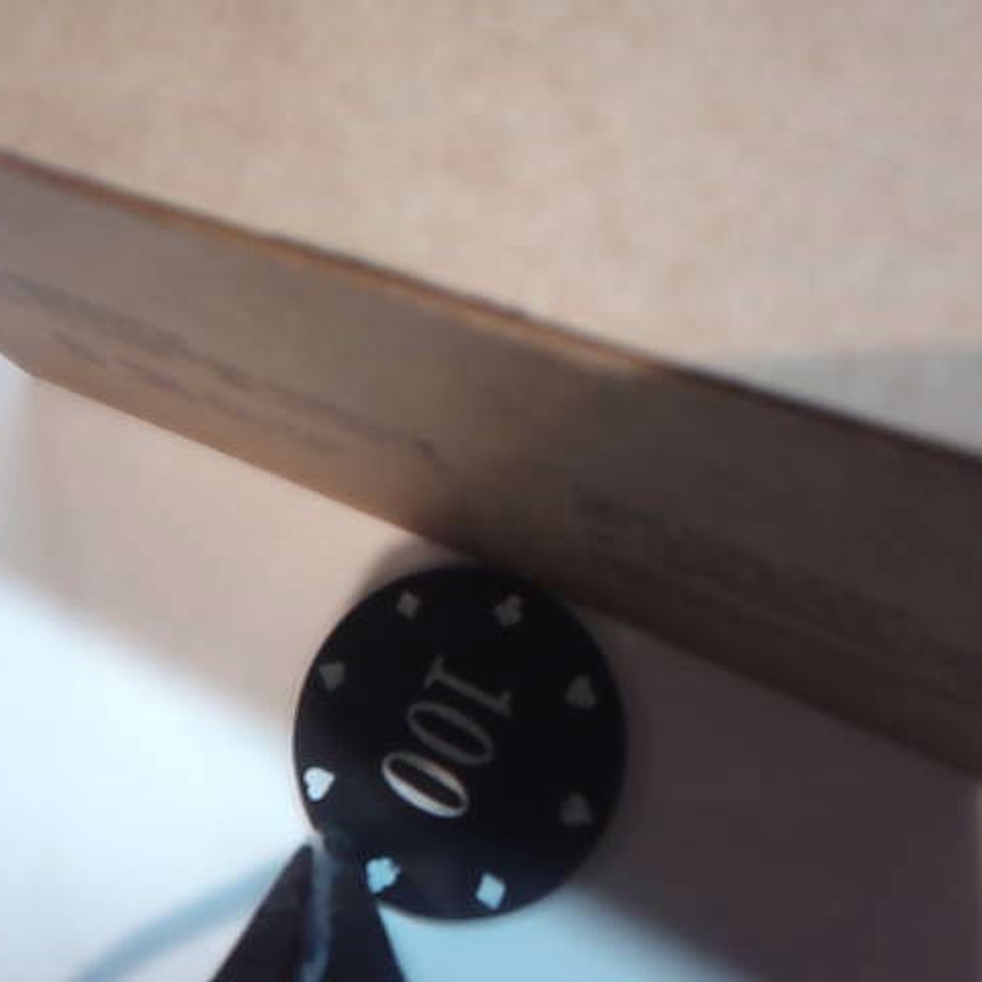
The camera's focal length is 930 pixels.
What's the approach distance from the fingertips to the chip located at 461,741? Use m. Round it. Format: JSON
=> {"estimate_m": 0.01}
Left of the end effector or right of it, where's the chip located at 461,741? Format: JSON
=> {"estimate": "right"}
